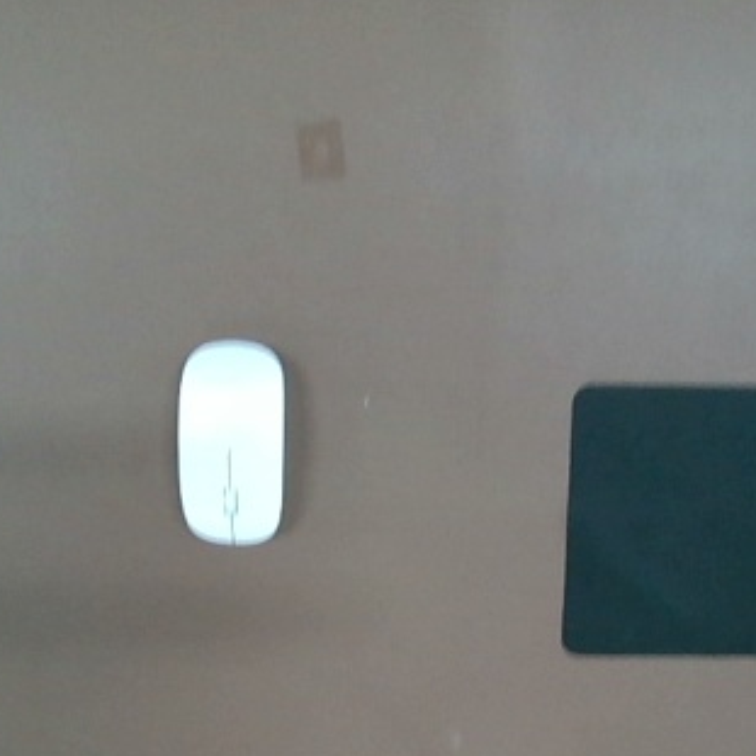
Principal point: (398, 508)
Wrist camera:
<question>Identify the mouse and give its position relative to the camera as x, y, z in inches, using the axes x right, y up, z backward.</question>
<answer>(-3.6, 1.4, -20.5)</answer>
